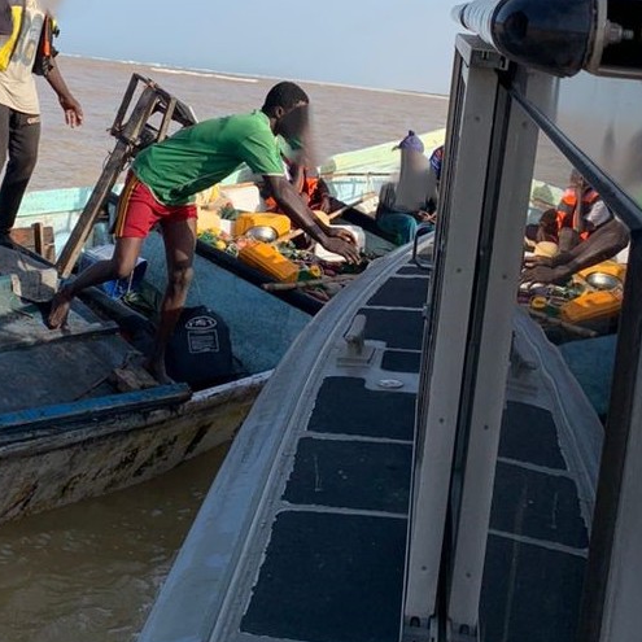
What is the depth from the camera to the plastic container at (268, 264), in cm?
618.4
